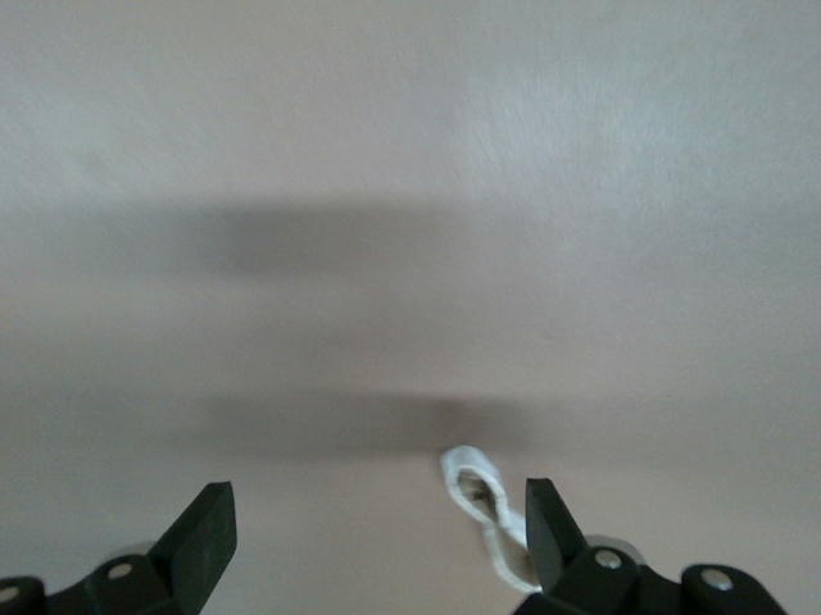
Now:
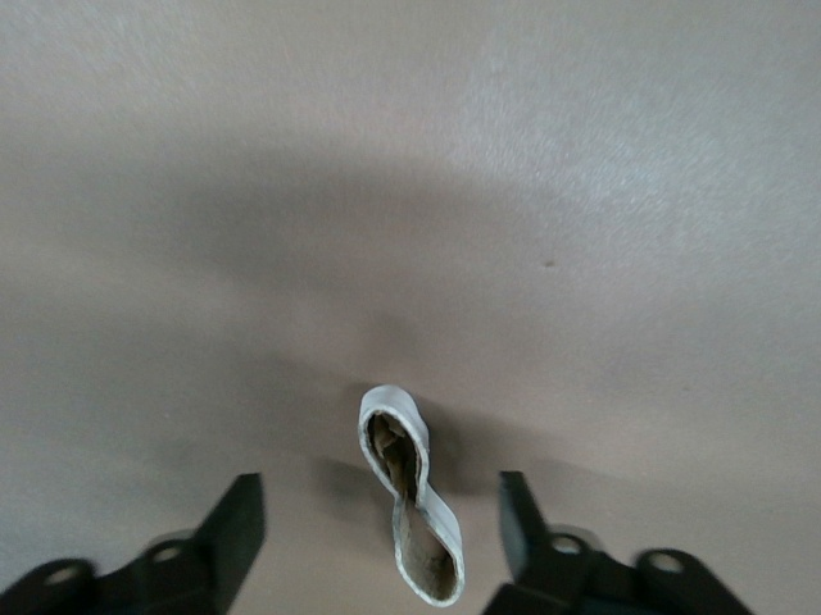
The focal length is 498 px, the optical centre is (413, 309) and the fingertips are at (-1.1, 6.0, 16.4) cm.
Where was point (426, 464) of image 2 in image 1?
[503, 495]
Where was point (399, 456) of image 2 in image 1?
[483, 493]
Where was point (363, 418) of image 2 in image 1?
[450, 474]
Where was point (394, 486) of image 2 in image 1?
[486, 515]
